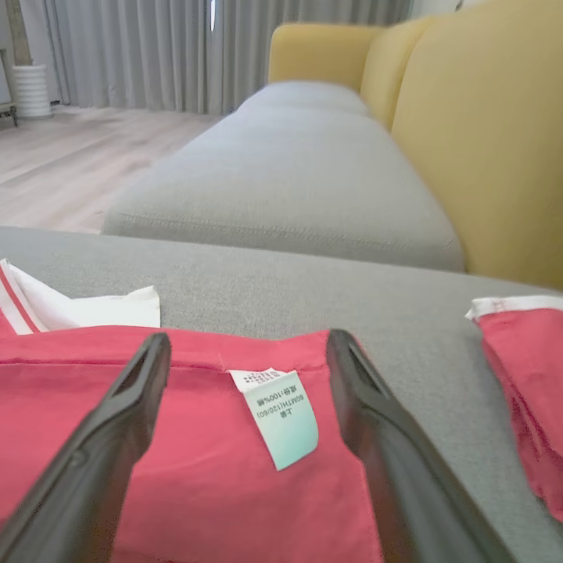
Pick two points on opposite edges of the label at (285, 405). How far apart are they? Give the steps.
Actual size ≈ 2.5 cm
Opposite edges: (254, 421), (306, 395)
Size in the image = √((306 − 254)² + (421 − 395)²) = 58 px
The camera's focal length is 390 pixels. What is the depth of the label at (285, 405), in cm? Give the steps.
Distance = focal length × actual size ÷ size in the image = 390 × 2.5 ÷ 58 = 16.8 cm
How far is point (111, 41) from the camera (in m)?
3.165
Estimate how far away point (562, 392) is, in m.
0.190
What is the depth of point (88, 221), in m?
1.345
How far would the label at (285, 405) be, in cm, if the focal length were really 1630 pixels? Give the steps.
Distance = focal length × actual size ÷ size in the image = 1630 × 2.5 ÷ 58 = 70.3 cm
